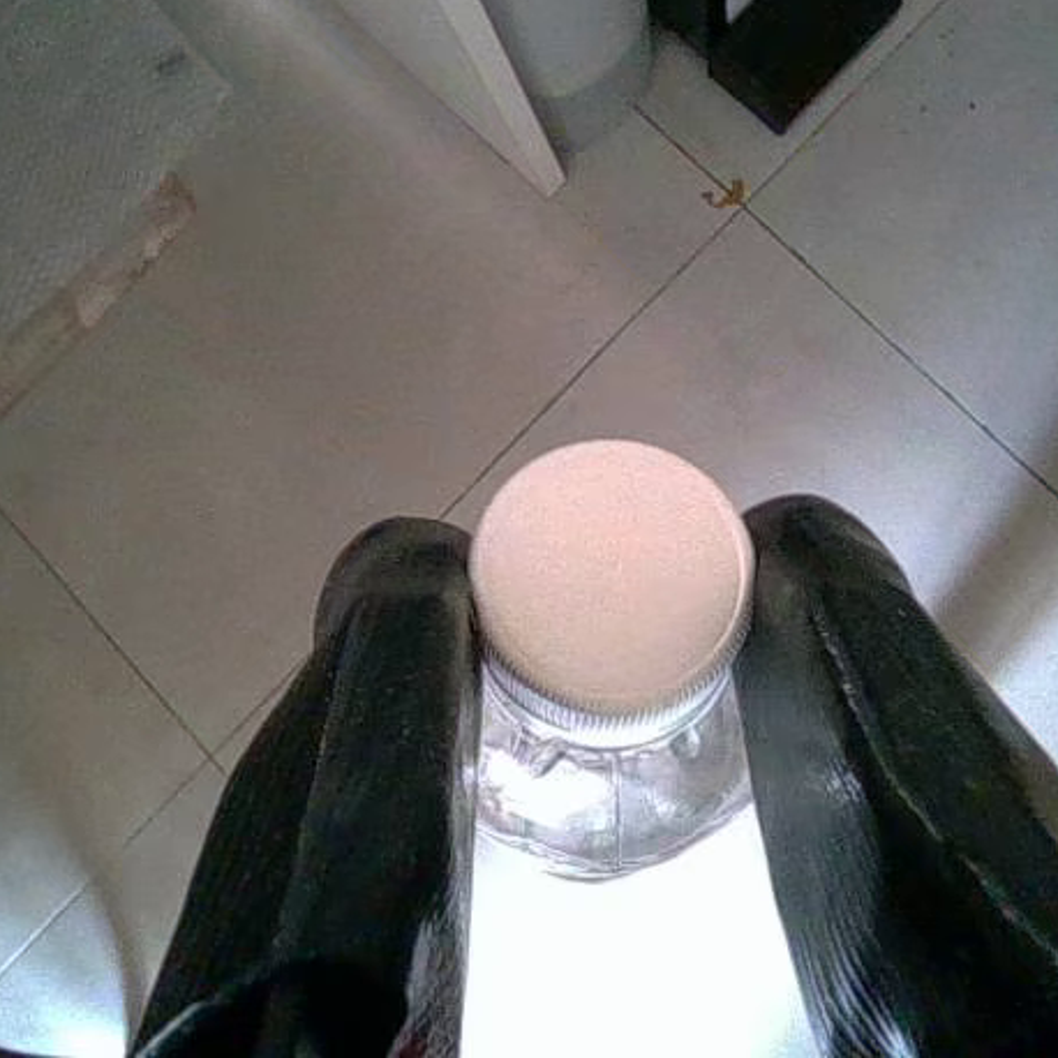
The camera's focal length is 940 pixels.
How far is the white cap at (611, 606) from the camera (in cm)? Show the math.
True span ≈ 2.7 cm
Edge pixels: (611, 442), (611, 731)
Span in pixels = 731 - 442 = 289 px
Depth = focal length * true span / span in pixels = 940 * 2.7 / 289 = 8.8 cm
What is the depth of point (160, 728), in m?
0.766
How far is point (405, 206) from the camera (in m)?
0.716
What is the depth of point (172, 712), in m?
0.763
